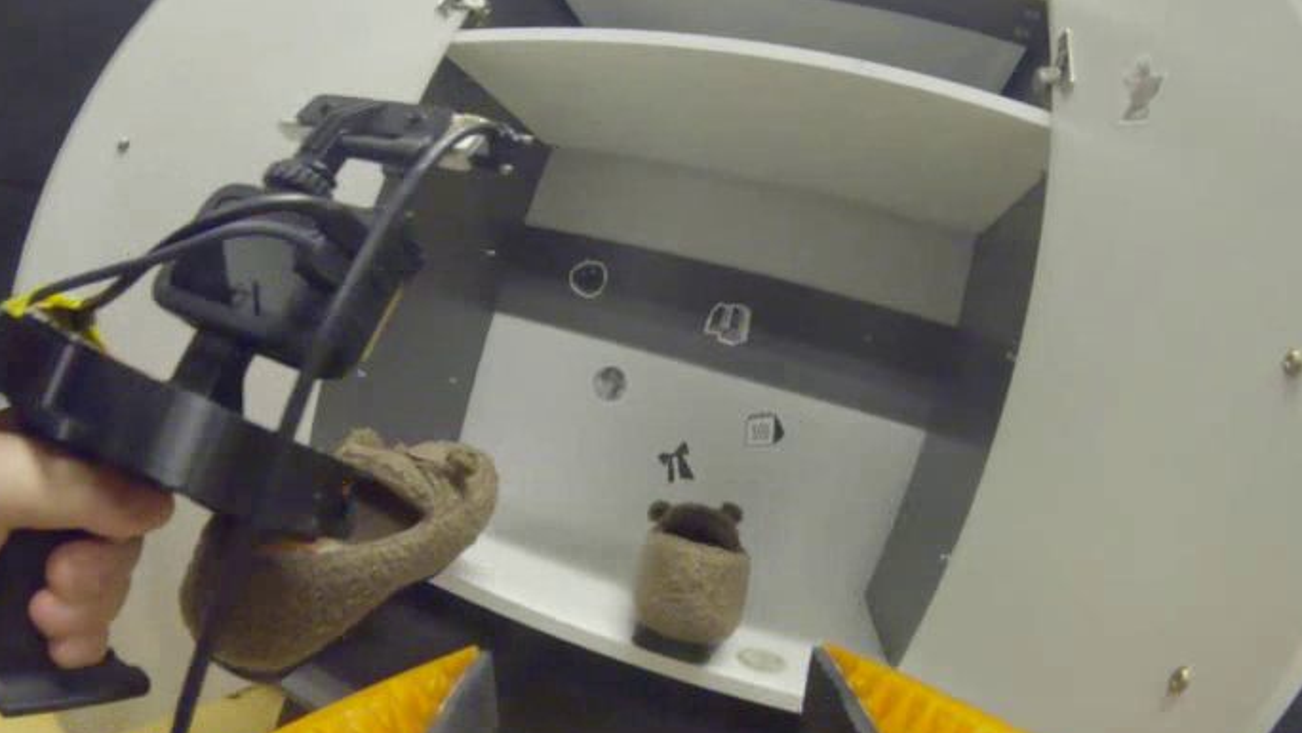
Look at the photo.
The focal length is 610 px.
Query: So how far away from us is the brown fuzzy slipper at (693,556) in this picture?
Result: 35.9 cm
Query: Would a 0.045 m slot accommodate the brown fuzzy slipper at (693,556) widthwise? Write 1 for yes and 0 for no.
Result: 0
